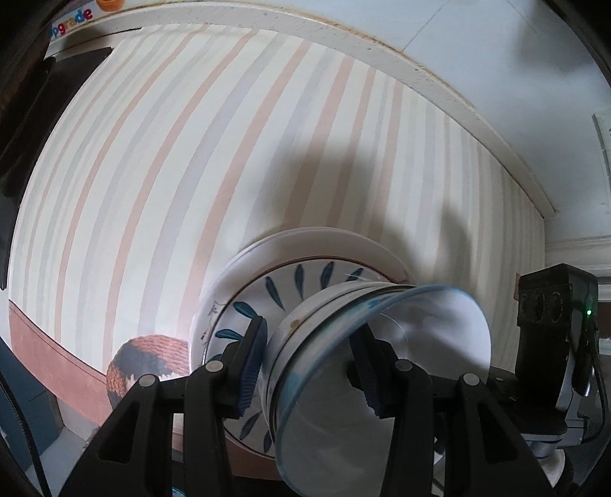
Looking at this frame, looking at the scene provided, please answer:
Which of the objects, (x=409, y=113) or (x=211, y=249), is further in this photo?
(x=409, y=113)

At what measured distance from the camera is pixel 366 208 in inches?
8.20

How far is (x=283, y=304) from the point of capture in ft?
0.511

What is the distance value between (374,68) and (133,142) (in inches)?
11.96

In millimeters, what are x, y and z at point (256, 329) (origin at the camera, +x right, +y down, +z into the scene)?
(-24, 32, 103)

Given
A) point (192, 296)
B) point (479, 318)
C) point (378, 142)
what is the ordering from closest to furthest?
1. point (479, 318)
2. point (192, 296)
3. point (378, 142)

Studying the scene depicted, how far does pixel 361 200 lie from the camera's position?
208 mm

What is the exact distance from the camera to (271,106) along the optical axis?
192 mm

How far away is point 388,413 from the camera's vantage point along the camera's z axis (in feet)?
0.203

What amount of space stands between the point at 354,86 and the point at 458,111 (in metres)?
0.182

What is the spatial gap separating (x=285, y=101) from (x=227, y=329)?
0.214 m

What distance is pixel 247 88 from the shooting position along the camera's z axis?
7.35 inches

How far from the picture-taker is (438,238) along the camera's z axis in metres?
0.230

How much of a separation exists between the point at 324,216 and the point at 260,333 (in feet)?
0.403

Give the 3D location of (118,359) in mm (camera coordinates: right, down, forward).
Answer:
(-167, 88, 142)

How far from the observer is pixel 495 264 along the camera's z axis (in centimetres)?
26.1

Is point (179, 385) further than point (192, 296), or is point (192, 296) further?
point (192, 296)

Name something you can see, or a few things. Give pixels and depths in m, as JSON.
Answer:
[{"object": "striped tablecloth", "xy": [191, 172], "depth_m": 0.171}, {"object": "woven coaster", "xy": [149, 359], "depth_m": 0.151}]
